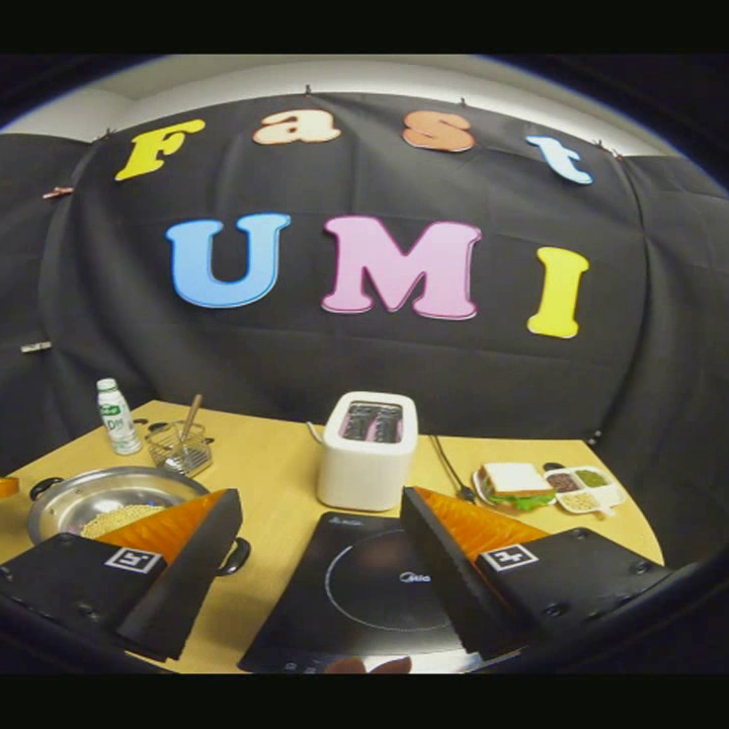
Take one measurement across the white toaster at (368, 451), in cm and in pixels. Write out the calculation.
Real size ≈ 11.0 cm
Edges: (323, 447), (413, 455)
Size in the image = √((413 − 323)² + (455 − 447)²) = 90 px
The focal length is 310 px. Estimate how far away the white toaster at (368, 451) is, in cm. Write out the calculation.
Depth = focal length × real size / size in the image = 310 × 11.0 / 90 = 37.9 cm
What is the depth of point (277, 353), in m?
0.797
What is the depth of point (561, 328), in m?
0.585
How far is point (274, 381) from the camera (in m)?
0.830
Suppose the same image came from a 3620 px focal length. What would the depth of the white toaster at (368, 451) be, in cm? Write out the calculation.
Depth = focal length × real size / size in the image = 3620 × 11.0 / 90 = 442.4 cm
